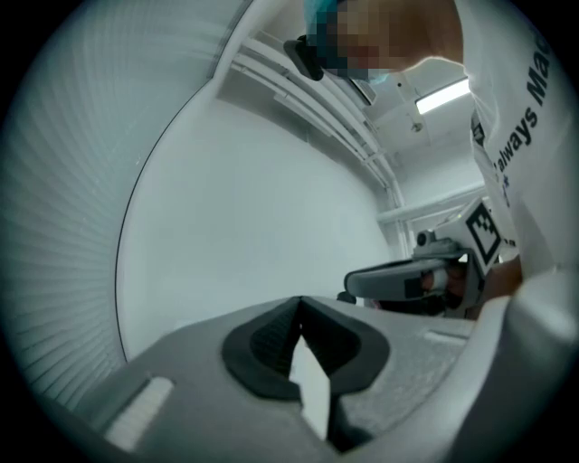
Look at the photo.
Relative to the camera, is pixel (x=409, y=185) farther off than pixel (x=304, y=115)? yes
need distance pixel (x=256, y=214) to pixel (x=304, y=115) I'd say 1.3 m.
Check which of pixel (x=251, y=293) and pixel (x=193, y=285) is farther from the camera. Pixel (x=251, y=293) is further away.
Is pixel (x=350, y=228) more remote from the camera than pixel (x=383, y=241)? no
Check whether the distance from the camera to pixel (x=256, y=214) exceeds 0.4 m. yes
Estimate the real-world distance between pixel (x=350, y=228) and pixel (x=193, y=285). Estimated: 1.6 m.
